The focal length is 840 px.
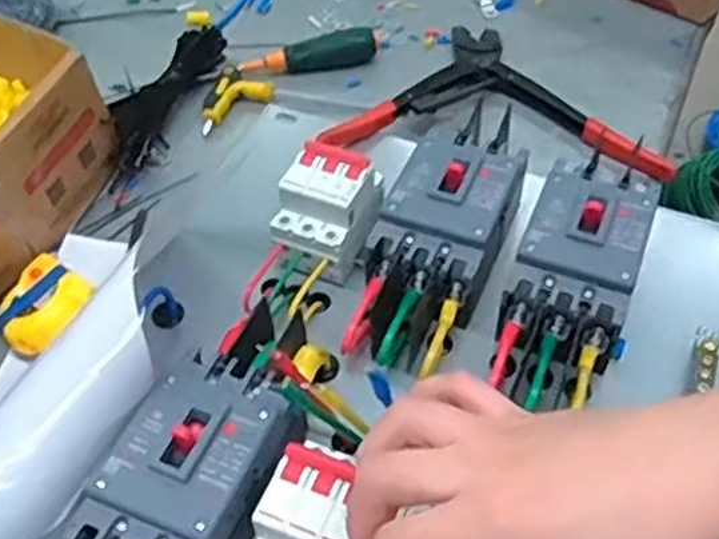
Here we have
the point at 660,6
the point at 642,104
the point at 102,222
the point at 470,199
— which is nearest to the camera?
the point at 470,199

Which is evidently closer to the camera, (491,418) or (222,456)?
(491,418)

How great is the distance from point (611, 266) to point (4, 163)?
0.422 meters

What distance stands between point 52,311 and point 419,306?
0.253 metres

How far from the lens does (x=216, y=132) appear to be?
753 mm

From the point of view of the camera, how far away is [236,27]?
0.884m

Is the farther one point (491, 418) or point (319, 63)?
point (319, 63)

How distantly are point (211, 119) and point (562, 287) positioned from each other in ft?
1.235

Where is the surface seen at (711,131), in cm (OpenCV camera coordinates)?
(57.2, -22.4, 136.3)

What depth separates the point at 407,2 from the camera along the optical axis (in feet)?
2.916

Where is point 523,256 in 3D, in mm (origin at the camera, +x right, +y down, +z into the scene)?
(104, -8, 530)

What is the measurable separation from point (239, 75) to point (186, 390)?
0.415 metres

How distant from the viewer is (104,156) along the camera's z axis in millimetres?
695

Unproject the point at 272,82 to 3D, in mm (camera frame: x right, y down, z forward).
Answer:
(-84, -181, 806)

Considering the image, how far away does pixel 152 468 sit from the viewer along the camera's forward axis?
0.435m

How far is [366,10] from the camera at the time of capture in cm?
88.4

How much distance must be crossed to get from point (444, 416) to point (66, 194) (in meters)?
0.422

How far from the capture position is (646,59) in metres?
0.803

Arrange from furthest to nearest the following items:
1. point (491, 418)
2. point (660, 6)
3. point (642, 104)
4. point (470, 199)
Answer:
point (660, 6) > point (642, 104) > point (470, 199) > point (491, 418)

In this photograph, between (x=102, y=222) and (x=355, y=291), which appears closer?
(x=355, y=291)

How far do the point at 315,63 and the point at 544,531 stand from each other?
23.17 inches

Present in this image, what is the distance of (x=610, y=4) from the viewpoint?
88.1cm

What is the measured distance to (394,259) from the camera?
0.551 meters
